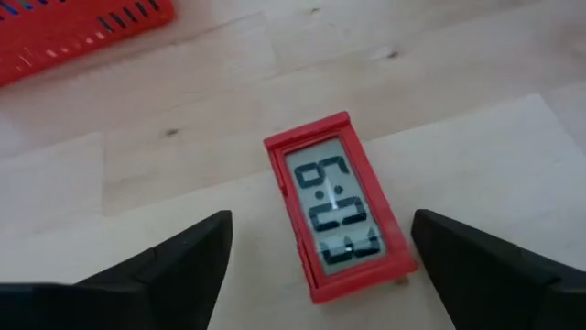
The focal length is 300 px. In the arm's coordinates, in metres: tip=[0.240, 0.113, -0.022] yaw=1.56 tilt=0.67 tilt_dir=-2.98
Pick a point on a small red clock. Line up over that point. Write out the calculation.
Small red clock: pixel (354, 255)
Where the gripper would land: (322, 220)
Error right in the picture ≈ 0.010 m
Error up in the picture ≈ -0.013 m
Picture right, in the arm's axes = (cos(yaw), sin(yaw)) = (cos(1.56), sin(1.56)) = (0.011, 1.000)
Picture up, in the arm's axes = (-sin(yaw), cos(yaw)) = (-1.000, 0.011)
Move = error right * picture right + error up * picture up = 0.010 * (0.011, 1.000) + (-0.013) * (-1.000, 0.011) = (0.013, 0.010) m
Target = tip + move = (0.240, 0.113) + (0.013, 0.010) = (0.253, 0.123) m
Distance to move = sqrt(0.013^2 + 0.010^2) = 0.016 m
Lined up before moving (within 0.02 m)? 0.016 < 0.02, so yes
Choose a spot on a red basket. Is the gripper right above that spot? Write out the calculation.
Red basket: pixel (35, 18)
Where the gripper would land: (322, 220)
Error right in the picture ≈ -0.134 m
Error up in the picture ≈ 0.097 m
Picture right, in the arm's axes = (cos(yaw), sin(yaw)) = (cos(1.56), sin(1.56)) = (0.011, 1.000)
Picture up, in the arm's axes = (-sin(yaw), cos(yaw)) = (-1.000, 0.011)
Move = error right * picture right + error up * picture up = -0.134 * (0.011, 1.000) + 0.097 * (-1.000, 0.011) = (-0.098, -0.133) m
Target = tip + move = (0.240, 0.113) + (-0.098, -0.133) = (0.142, -0.020) m
Distance to move = sqrt((-0.098)^2 + (-0.133)^2) = 0.165 m
Lined up (within 0.02 m)? 0.165 >= 0.02, so no
